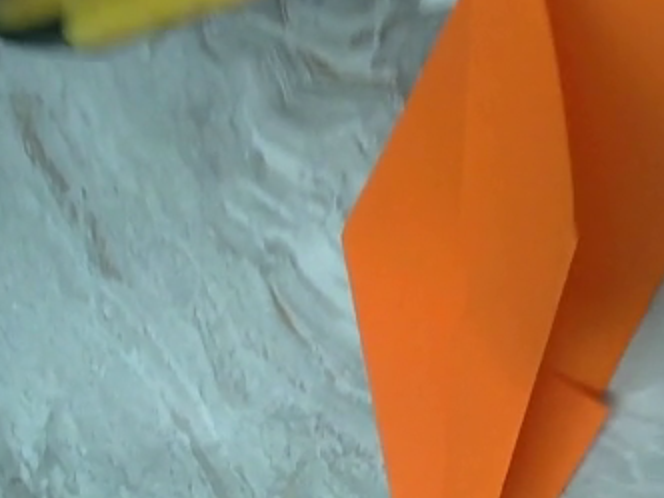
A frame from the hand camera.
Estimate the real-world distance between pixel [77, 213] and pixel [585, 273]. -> 21.7 centimeters
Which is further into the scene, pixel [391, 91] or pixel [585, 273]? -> pixel [391, 91]
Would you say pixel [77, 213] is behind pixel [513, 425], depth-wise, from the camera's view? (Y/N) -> Y
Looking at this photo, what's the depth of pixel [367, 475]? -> 22.4 centimeters
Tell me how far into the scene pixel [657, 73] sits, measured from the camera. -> 18.5 centimeters
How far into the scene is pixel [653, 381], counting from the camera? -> 17.8 centimeters
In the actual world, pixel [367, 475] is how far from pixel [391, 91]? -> 11.5 centimeters
